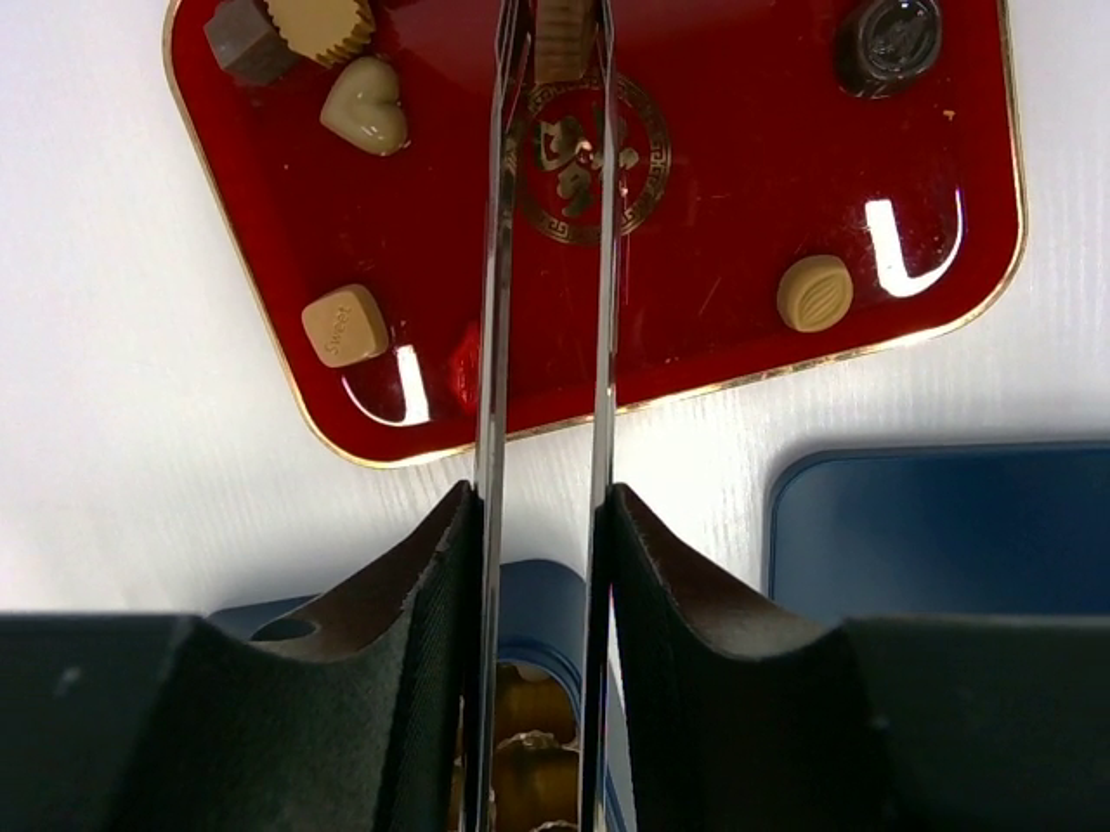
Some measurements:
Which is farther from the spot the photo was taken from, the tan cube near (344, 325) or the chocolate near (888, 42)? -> the tan cube
